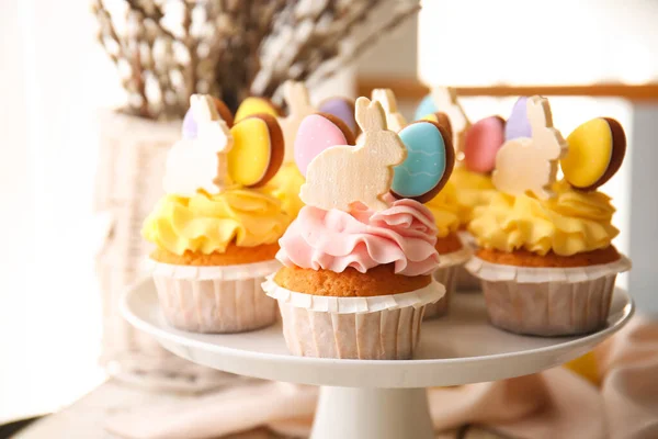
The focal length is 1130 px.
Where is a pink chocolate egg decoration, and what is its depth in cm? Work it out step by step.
Position in the image: (484, 144)
Edges: (473, 171), (494, 116)
Span in the image = sqrt((494 - 473)^2 + (171 - 116)^2) = 59 px
Real span ≈ 2.9 cm
Depth = focal length * real span / span in the image = 1130 * 2.9 / 59 = 55.5 cm
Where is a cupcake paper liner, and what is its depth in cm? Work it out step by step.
Position in the image: (353, 322)
Edges: (283, 322), (419, 324)
Span in the image = sqrt((419 - 283)^2 + (324 - 322)^2) = 136 px
Real span ≈ 5.5 cm
Depth = focal length * real span / span in the image = 1130 * 5.5 / 136 = 45.7 cm
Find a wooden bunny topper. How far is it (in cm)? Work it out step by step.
Position in the image: (356, 166)
Edges: (319, 207), (387, 130)
Span in the image = sqrt((387 - 319)^2 + (207 - 130)^2) = 103 px
Real span ≈ 4.1 cm
Depth = focal length * real span / span in the image = 1130 * 4.1 / 103 = 45.0 cm
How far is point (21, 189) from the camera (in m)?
0.64
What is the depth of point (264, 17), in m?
0.62
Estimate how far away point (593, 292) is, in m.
0.49
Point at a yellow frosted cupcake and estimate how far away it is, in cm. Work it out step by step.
Position in the image: (217, 223)
Edges: (208, 330), (211, 98)
Span in the image = sqrt((211 - 208)^2 + (330 - 98)^2) = 232 px
Real span ≈ 10.4 cm
Depth = focal length * real span / span in the image = 1130 * 10.4 / 232 = 50.7 cm
